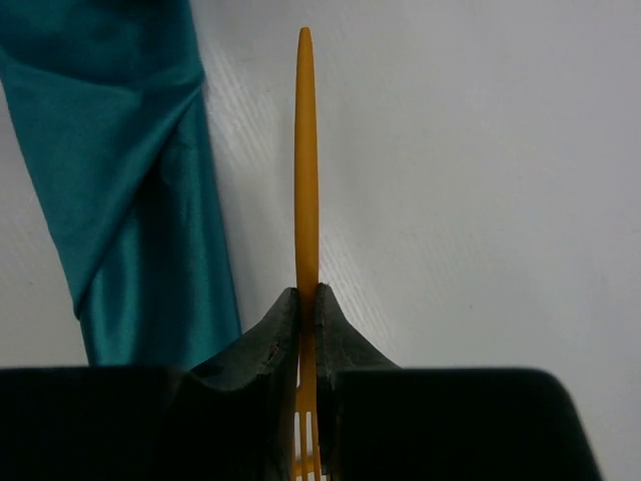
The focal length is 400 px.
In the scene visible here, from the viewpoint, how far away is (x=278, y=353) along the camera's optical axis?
85 mm

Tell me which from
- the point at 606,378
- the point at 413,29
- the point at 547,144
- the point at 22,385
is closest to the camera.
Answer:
the point at 22,385

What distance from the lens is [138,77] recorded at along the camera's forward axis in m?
0.194

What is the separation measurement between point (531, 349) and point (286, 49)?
0.238m

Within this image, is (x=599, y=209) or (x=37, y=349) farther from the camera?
(x=599, y=209)

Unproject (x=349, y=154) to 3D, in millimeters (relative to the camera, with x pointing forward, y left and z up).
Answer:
(223, -15, 50)

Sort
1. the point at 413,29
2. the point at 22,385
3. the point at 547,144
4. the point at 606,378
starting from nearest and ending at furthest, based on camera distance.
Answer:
1. the point at 22,385
2. the point at 413,29
3. the point at 547,144
4. the point at 606,378

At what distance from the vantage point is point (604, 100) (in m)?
0.242

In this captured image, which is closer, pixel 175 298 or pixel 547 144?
pixel 175 298

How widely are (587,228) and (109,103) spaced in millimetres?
288

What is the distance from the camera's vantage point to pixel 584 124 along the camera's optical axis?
0.243 meters

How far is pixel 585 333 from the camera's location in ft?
0.862

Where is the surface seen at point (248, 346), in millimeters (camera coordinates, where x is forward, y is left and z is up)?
(89, 17, -23)

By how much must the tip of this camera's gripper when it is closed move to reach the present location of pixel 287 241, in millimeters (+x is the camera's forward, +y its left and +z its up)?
(74, 14, 21)

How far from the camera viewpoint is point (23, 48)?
180mm

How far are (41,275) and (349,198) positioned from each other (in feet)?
0.547

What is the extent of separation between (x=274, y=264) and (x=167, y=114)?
95mm

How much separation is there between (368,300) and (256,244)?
7.3 cm

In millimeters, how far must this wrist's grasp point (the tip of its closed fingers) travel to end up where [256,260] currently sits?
79

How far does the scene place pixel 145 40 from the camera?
0.193 m

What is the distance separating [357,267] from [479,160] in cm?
9.7

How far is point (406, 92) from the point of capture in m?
0.224

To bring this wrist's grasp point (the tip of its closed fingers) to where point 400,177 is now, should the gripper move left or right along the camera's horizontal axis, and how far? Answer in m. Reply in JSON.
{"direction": "right", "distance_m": 0.050}

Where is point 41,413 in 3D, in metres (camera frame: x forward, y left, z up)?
(0.032, 0.023, -0.014)

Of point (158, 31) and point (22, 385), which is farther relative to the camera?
point (158, 31)

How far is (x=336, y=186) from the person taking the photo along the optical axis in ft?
0.734

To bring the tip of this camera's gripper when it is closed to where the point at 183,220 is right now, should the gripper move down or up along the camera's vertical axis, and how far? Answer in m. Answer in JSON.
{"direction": "up", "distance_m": 0.031}
